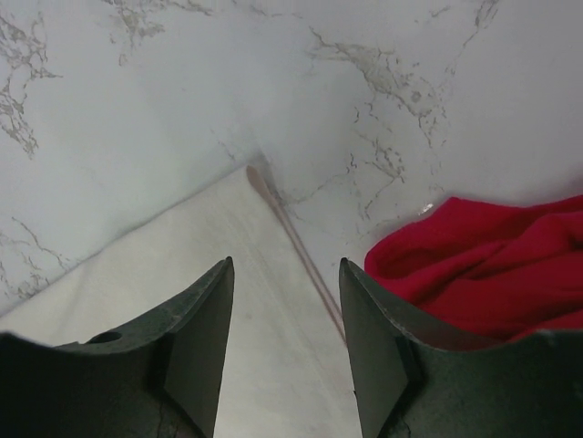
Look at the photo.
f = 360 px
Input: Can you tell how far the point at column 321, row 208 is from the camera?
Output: 19 centimeters
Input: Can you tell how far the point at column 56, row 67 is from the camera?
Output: 21 centimeters
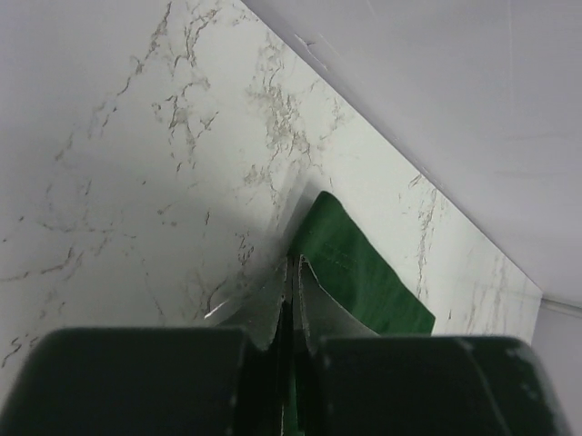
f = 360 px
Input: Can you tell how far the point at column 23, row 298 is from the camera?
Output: 9 centimeters
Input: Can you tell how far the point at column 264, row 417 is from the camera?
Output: 6 centimeters
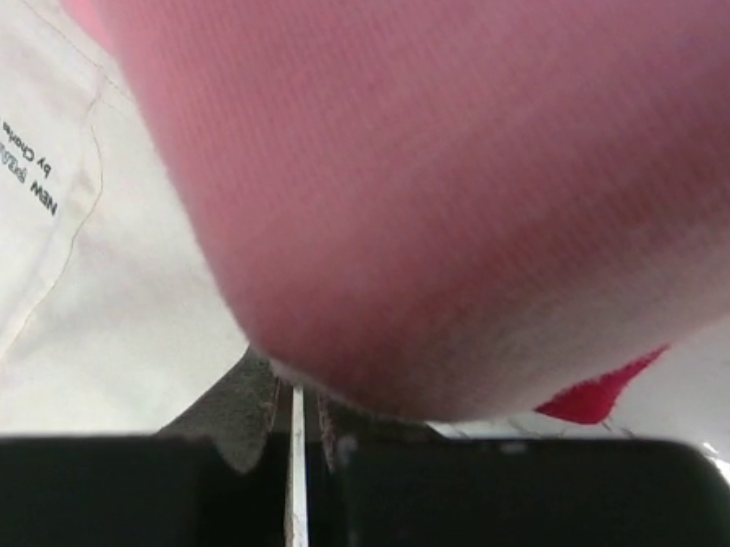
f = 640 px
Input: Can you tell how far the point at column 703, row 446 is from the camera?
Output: 13 centimeters
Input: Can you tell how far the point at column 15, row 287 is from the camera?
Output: 24 centimeters
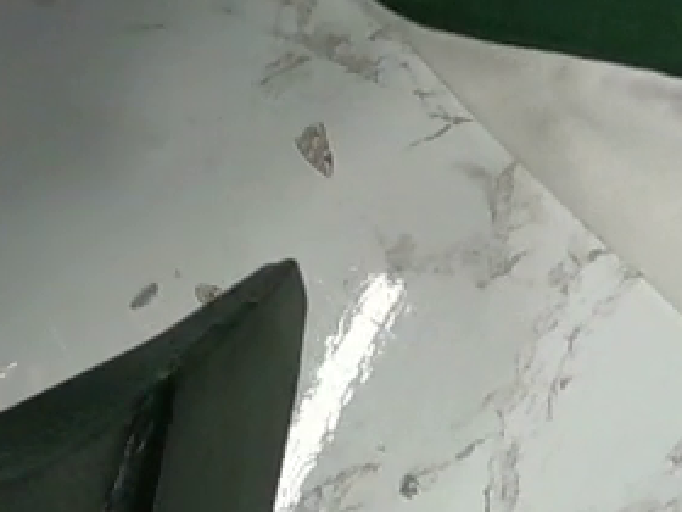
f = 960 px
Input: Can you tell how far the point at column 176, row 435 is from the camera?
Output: 10 centimeters
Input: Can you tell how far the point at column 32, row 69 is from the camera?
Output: 16 centimeters
